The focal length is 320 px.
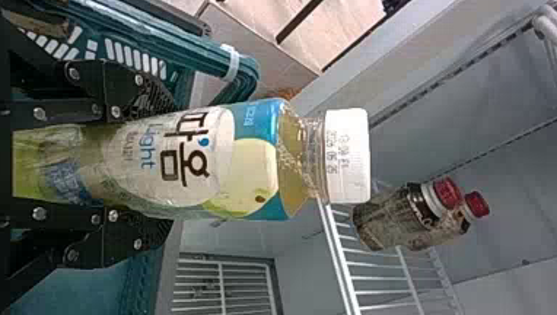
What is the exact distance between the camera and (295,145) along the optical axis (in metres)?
0.128

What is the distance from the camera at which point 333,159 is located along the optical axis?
0.123 m

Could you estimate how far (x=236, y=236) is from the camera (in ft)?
2.323

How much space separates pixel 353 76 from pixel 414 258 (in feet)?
1.394

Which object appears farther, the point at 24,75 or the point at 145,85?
the point at 145,85

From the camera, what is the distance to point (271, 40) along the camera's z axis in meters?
1.184

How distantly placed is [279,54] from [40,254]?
120.0 cm

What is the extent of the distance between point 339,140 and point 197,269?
707 millimetres

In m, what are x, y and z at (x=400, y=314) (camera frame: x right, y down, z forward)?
(0.230, 0.296, 0.590)

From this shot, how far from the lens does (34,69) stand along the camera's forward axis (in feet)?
0.349

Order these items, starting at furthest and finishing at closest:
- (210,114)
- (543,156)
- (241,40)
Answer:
(241,40) → (543,156) → (210,114)

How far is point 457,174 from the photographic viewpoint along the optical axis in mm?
612

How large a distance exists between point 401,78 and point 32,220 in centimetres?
36.2

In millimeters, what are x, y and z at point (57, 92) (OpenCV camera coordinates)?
(-87, -26, 124)

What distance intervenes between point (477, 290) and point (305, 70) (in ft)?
3.297

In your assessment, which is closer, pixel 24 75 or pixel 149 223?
pixel 24 75

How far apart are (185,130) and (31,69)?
0.055m

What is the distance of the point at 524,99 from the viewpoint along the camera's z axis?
44.9 cm

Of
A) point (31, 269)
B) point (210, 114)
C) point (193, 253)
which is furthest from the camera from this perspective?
point (193, 253)

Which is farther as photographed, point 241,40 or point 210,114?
point 241,40

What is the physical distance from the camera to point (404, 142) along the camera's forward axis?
1.596 feet

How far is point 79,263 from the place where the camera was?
117mm

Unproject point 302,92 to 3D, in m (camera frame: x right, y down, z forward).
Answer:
(0.030, -0.082, 0.401)
